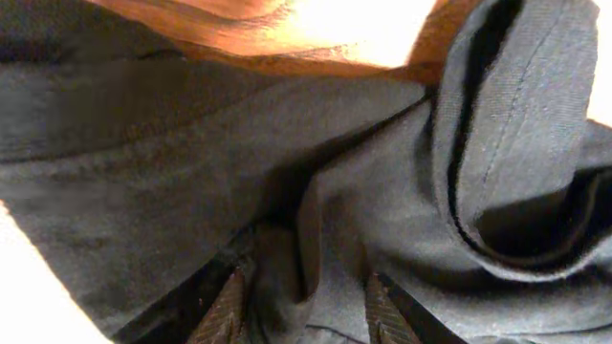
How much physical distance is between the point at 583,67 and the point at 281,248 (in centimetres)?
9.6

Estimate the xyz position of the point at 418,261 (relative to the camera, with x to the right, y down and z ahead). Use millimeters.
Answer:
(38, 30, 107)

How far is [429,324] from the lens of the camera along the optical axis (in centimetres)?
6.1

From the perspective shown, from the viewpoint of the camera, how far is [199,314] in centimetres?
6.4

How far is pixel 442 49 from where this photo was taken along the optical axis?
0.091 m

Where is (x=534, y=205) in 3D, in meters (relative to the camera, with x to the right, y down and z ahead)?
(0.075, 0.011, 0.101)

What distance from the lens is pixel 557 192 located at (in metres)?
0.100

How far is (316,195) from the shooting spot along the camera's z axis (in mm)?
92

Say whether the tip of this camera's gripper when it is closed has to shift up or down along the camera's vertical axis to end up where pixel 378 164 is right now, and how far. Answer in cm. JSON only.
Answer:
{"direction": "up", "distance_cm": 3.6}

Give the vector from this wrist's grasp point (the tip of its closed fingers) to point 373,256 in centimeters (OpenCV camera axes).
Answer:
(2.3, -0.6, 0.9)

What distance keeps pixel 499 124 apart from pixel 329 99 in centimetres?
4.5

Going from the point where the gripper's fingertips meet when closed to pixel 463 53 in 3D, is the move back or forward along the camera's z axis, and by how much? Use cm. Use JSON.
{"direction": "back", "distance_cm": 1.9}

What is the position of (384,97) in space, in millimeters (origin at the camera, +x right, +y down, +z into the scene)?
(22, -22, 89)

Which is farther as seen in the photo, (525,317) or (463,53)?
(525,317)

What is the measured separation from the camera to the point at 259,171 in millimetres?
93

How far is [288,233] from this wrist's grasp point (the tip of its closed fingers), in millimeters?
16

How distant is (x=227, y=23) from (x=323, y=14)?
2.7 cm

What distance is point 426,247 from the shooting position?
4.15 inches

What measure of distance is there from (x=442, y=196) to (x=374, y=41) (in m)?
0.049

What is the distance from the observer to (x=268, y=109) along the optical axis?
3.40 inches

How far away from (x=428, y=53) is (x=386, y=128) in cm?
2.6

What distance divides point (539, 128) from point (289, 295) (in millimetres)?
87

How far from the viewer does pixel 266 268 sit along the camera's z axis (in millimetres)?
97

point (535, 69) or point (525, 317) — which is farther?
point (525, 317)
